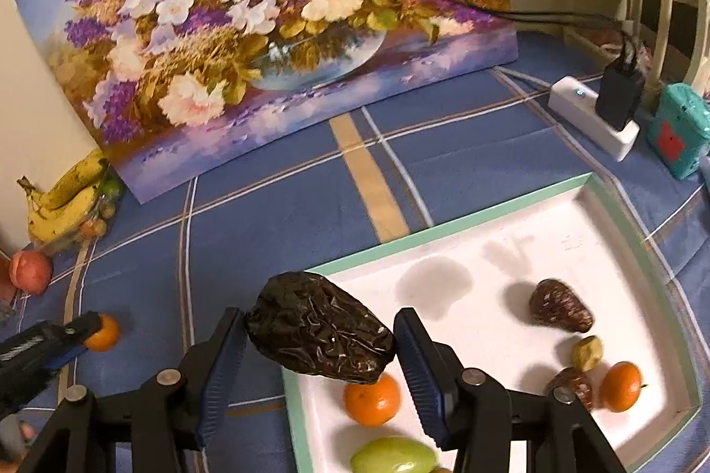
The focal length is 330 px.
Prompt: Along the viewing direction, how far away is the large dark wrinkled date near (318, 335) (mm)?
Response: Roughly 104 millimeters.

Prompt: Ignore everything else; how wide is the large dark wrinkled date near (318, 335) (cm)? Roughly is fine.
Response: 3 centimeters, roughly.

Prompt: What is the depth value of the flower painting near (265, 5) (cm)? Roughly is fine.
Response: Somewhere near 29 centimeters.

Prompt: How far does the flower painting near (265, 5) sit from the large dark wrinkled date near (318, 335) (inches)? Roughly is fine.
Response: roughly 13 inches

